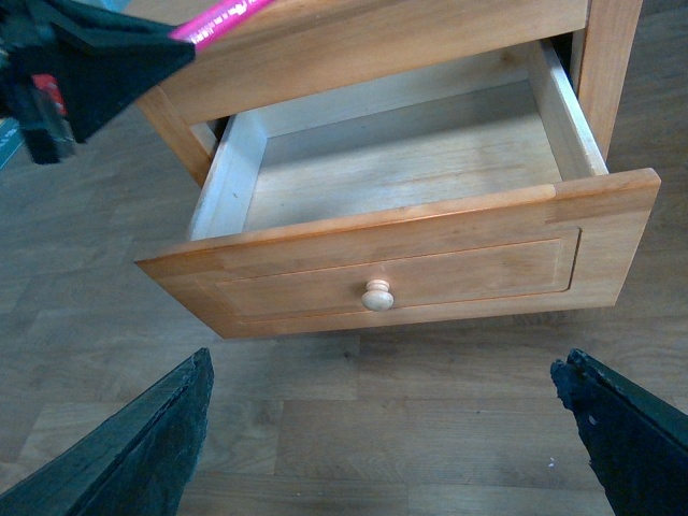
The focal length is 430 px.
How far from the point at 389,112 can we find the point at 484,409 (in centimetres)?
41.3

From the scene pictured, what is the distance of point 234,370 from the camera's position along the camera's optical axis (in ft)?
2.44

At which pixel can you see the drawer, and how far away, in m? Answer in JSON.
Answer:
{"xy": [410, 268], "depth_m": 0.320}

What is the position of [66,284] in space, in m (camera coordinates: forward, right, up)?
(1.042, -0.686, -0.052)

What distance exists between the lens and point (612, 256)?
29.3 centimetres

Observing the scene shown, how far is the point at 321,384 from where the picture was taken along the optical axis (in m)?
0.68

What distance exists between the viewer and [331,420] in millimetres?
639

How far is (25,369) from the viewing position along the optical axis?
91.6 centimetres

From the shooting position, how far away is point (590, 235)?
278 millimetres

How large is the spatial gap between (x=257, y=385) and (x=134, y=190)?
0.78m

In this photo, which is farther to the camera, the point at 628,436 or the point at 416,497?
the point at 416,497

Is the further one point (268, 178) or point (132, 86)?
point (268, 178)

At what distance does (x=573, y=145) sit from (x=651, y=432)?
12.46 inches

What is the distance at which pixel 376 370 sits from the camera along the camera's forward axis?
0.66m

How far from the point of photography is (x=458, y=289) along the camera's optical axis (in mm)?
340

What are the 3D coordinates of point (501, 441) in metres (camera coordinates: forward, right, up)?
(0.553, 0.204, -0.232)

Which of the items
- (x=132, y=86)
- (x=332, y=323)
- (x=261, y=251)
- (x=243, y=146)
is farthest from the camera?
(x=243, y=146)

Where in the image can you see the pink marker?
[220, 22]

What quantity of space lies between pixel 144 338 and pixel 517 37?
2.693 feet
